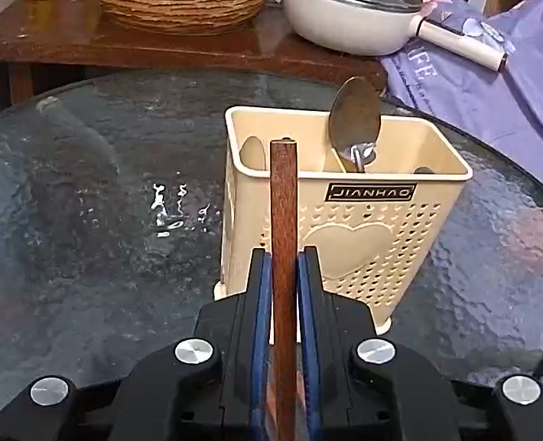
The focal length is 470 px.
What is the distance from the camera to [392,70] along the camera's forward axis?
32.84 inches

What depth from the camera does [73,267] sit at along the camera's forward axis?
1.182 ft

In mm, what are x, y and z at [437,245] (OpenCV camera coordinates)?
(166, 29, 453)

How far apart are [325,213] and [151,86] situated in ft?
1.498

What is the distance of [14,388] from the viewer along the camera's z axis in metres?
0.268

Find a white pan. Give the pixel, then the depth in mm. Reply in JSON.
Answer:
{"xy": [349, 8], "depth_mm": 743}

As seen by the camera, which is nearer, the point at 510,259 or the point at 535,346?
the point at 535,346

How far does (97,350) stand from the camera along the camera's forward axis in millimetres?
308

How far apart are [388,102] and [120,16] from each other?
50.4cm

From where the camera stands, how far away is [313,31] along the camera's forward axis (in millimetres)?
811

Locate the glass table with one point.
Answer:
(20, 260)

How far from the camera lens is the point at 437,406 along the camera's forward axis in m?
0.068

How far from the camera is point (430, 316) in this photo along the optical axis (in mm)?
377

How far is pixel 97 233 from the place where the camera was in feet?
1.293

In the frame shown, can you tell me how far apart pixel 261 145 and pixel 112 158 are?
0.253 metres

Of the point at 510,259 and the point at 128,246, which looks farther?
the point at 510,259

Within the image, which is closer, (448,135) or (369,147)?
(369,147)

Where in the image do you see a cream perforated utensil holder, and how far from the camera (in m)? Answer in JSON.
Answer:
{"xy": [349, 230], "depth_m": 0.268}

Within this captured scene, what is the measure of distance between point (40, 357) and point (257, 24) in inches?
31.55

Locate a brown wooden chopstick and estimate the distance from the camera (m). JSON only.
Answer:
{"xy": [283, 207], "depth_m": 0.115}

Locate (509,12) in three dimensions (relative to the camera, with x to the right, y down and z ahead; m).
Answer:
(0.613, -0.510, 1.001)

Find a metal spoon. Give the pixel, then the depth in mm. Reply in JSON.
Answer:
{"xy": [354, 122], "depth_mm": 291}
